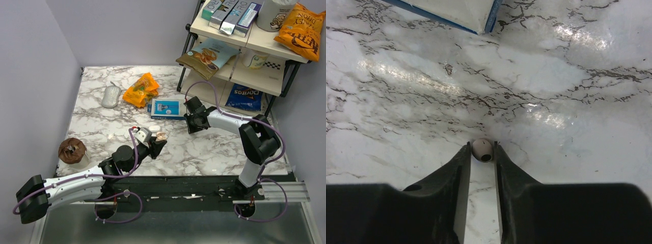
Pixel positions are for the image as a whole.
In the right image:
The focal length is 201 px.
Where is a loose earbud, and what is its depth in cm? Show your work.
Pixel: (482, 151)
Opposite edges: (482, 138), (482, 161)
Span in the image = 161 - 138 = 23 px
True span: about 1.7 cm
Distance from the camera = focal length * true span / span in the image = 201 * 1.7 / 23 = 14.9 cm
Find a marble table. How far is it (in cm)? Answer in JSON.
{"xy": [570, 76], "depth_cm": 12.6}
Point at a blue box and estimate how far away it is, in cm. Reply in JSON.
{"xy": [478, 12], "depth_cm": 8.4}
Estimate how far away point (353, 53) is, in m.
0.13
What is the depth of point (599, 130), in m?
0.14
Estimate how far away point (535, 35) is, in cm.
11.7
